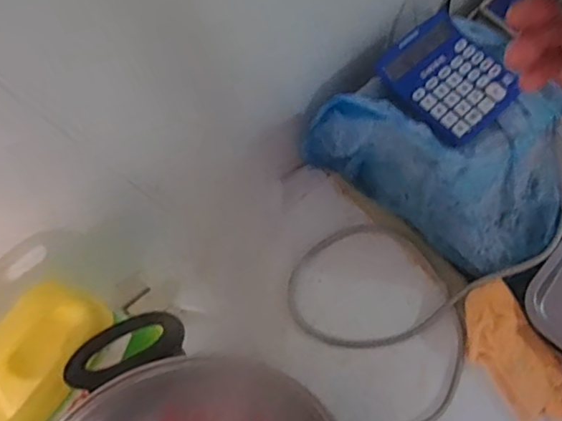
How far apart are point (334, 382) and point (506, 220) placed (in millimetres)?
282

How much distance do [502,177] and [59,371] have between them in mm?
479

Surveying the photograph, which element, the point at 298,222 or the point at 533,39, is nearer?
the point at 533,39

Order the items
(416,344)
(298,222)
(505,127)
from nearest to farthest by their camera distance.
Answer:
(505,127)
(416,344)
(298,222)

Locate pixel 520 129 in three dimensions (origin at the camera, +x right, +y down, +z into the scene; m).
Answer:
(0.282, -0.095, 0.588)

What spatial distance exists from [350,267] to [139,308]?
0.832 ft

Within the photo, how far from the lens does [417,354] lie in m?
0.65

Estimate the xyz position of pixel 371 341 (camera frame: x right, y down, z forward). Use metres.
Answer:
(0.114, 0.159, 0.665)

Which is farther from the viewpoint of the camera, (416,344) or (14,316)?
(416,344)

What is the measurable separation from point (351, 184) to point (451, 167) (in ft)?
0.68

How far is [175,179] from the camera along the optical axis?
0.70 m

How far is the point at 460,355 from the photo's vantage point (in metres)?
0.63

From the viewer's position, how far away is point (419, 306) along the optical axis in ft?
2.15

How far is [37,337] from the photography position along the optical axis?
54.1 cm

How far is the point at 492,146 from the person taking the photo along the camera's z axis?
1.923ft

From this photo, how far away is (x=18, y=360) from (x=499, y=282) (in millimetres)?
473

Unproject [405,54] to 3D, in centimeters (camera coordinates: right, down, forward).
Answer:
(15.1, -19.1, 62.9)

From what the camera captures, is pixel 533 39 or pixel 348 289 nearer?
pixel 533 39

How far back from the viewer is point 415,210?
0.63 metres

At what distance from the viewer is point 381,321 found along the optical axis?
0.67 meters

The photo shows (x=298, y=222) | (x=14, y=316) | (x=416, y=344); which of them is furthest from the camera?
(x=298, y=222)

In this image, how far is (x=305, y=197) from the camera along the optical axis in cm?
75.8

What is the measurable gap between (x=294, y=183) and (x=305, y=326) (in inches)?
7.65
